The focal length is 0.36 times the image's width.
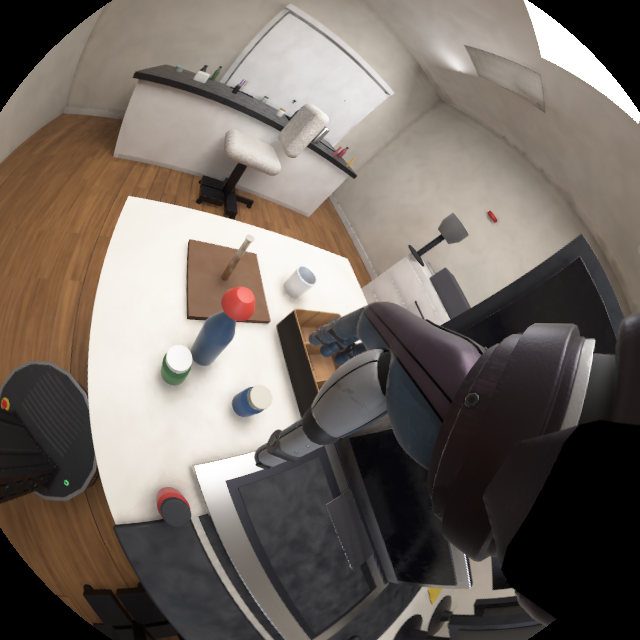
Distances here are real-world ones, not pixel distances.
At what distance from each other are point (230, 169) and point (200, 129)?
568 millimetres

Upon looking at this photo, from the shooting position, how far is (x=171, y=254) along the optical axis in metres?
0.485

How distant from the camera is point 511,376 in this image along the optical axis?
1.21 inches

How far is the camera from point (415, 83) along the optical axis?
1.925 meters

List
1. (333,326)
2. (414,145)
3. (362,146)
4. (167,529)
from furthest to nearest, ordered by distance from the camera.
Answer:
(362,146), (414,145), (167,529), (333,326)

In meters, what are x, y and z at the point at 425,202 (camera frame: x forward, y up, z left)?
(2.634, 1.607, -1.443)

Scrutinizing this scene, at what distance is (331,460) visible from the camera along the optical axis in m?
0.491

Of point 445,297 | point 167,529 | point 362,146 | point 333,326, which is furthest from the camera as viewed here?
point 362,146

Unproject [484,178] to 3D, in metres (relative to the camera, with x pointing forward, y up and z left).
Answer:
(1.998, 1.798, -2.091)

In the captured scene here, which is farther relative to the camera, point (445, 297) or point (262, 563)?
point (445, 297)

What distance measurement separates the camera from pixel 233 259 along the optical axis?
0.500m

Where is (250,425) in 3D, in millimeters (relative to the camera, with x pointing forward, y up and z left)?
(435, -222, 147)

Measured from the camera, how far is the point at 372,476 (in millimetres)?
445

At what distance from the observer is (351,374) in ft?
0.256

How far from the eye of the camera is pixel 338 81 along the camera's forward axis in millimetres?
1816

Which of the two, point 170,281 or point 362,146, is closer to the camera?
point 170,281

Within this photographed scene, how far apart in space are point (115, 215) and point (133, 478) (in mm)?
1700

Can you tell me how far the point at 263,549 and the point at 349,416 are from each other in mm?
464

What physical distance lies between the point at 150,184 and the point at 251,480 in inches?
86.57

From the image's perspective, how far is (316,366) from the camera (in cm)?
64.1

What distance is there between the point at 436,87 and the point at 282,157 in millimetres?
2958

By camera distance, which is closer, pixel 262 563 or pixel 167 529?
pixel 167 529

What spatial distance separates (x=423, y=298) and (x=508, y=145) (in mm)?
2626
